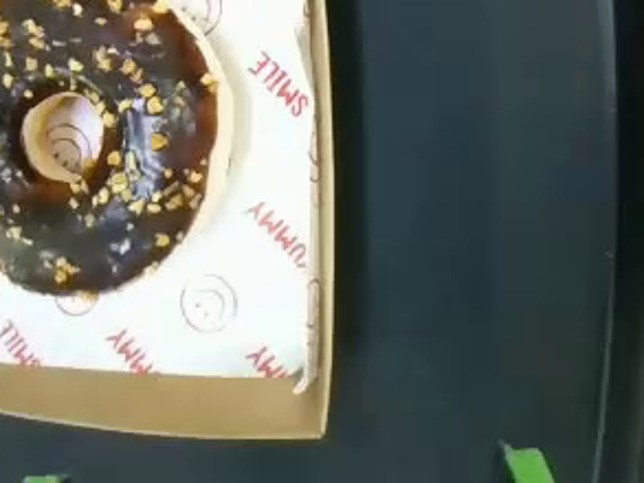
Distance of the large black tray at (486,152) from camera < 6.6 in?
No
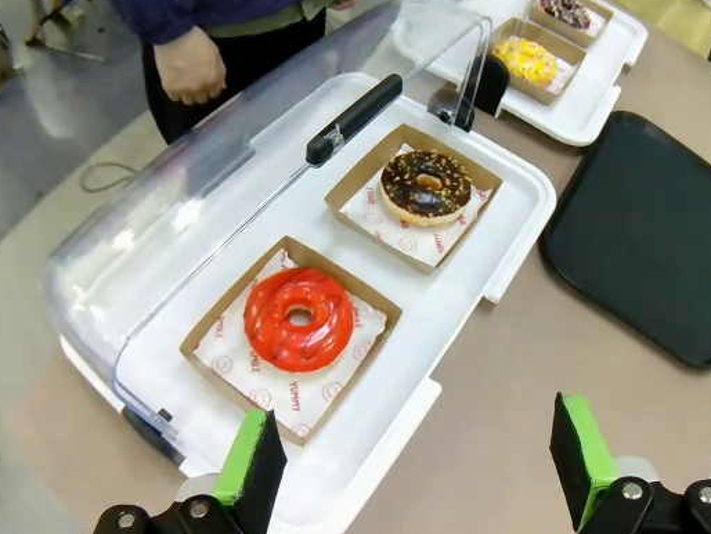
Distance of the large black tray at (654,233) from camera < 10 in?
No
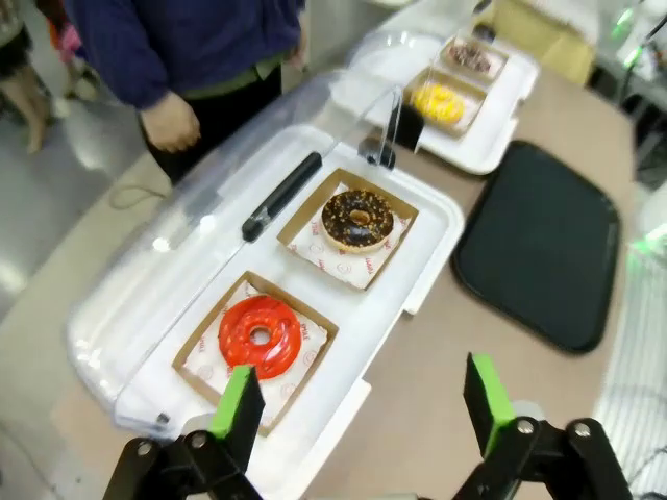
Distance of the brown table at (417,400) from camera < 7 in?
No
